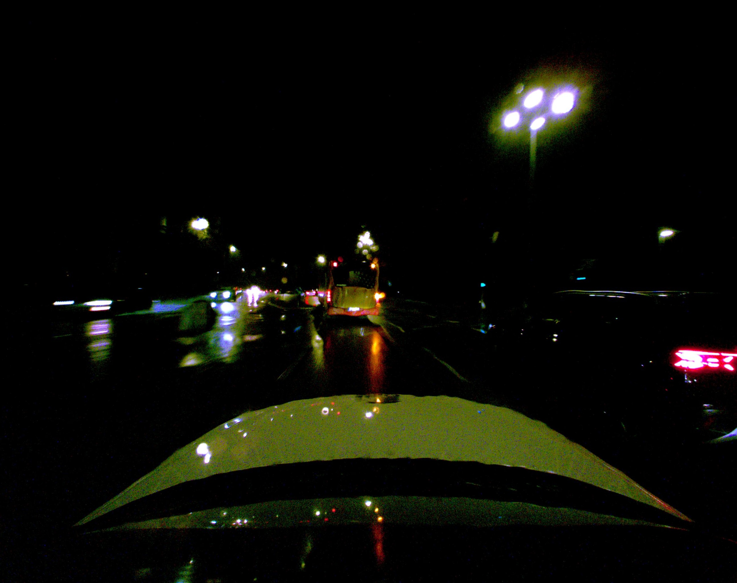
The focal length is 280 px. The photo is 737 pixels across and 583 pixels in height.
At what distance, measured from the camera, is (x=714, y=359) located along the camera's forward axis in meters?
2.19

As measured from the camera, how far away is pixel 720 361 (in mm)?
2158

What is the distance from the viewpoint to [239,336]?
8807 mm

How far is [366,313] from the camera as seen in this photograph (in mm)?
13190

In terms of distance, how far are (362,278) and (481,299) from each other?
1838 centimetres

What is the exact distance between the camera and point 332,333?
12.9 m

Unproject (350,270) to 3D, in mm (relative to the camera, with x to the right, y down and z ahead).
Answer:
(-1100, -892, 13062)

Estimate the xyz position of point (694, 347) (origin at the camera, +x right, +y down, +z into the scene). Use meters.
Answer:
(2.69, 0.48, 2.31)

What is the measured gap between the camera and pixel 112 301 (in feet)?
45.6

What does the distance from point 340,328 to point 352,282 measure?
2192mm

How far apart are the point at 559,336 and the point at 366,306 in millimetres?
9898

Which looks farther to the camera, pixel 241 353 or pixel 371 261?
pixel 371 261

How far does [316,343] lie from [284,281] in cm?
1477

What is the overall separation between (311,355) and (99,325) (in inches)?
389

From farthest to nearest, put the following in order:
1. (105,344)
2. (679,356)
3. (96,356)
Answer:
(105,344) → (96,356) → (679,356)

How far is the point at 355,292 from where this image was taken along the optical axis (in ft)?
42.9

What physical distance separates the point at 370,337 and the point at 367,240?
1094 inches

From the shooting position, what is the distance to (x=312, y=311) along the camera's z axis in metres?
19.2

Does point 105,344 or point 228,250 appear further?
point 228,250

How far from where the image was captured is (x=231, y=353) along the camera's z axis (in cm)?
649

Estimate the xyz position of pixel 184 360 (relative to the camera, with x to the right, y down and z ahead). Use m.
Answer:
(-4.01, 1.49, 5.86)

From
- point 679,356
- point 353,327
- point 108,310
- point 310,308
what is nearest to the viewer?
point 679,356

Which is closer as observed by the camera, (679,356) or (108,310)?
(679,356)
